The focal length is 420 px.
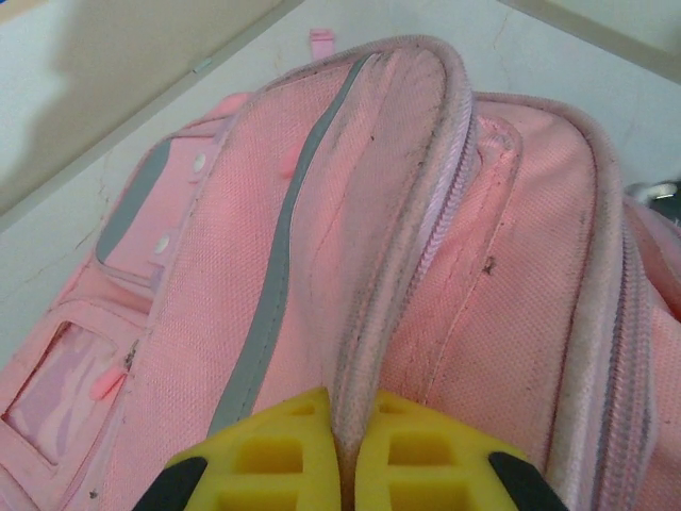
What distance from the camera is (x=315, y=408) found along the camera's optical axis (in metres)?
0.081

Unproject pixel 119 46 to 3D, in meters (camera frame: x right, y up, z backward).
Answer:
(-0.217, 0.204, -0.405)

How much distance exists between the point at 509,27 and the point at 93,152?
1.539 feet

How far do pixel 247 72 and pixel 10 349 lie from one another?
1.133 ft

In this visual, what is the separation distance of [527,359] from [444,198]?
4.0 cm

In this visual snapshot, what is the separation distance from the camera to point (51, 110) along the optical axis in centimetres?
39.3

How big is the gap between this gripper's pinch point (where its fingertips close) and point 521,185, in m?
0.073

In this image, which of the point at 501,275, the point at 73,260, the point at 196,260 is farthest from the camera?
the point at 73,260

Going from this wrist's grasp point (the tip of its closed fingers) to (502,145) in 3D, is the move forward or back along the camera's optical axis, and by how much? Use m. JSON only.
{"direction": "forward", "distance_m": 0.024}

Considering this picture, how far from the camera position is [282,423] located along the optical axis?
0.074m

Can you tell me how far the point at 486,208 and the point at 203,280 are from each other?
10.1 centimetres

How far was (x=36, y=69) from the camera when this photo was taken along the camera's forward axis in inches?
14.33

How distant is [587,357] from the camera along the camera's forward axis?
0.083 metres

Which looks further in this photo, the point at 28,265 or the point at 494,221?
the point at 28,265

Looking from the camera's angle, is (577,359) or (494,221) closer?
(577,359)

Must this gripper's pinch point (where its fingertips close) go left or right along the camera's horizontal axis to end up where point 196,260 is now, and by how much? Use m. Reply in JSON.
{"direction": "left", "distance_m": 0.056}

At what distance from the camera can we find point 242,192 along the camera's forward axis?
15.9 cm

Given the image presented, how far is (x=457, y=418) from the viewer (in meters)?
0.094

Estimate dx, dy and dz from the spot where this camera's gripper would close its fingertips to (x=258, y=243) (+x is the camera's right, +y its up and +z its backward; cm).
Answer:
(-3.1, 3.9, -5.7)

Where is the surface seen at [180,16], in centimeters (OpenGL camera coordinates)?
(-16.8, 24.9, -43.3)

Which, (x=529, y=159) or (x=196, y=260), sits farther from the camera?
(x=196, y=260)

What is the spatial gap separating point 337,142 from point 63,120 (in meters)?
0.397

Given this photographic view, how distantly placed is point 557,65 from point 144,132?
0.437 meters

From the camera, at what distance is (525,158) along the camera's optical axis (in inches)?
4.55

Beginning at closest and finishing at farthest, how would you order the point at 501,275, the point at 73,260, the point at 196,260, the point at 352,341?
the point at 352,341 < the point at 501,275 < the point at 196,260 < the point at 73,260

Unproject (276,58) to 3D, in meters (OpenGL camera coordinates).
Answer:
(-0.072, 0.219, -0.463)

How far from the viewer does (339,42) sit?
46.7cm
